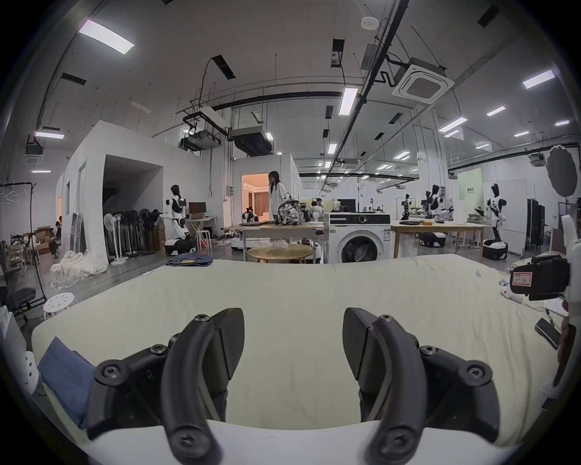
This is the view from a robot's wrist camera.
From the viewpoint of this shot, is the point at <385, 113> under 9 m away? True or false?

true

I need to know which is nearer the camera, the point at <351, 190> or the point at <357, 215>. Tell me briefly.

I'd say the point at <357, 215>.

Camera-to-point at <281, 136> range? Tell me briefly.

It's 8.00 m away.

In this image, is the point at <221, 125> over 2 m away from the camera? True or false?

true

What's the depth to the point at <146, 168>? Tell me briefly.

Roughly 3.59 m.

